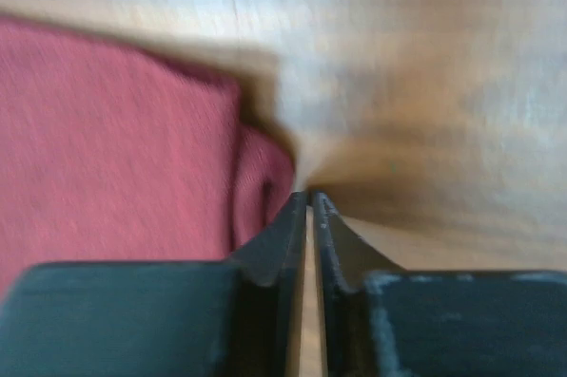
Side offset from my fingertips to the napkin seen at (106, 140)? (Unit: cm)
left by 9.3cm
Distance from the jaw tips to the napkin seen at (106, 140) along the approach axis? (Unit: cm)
3.2cm
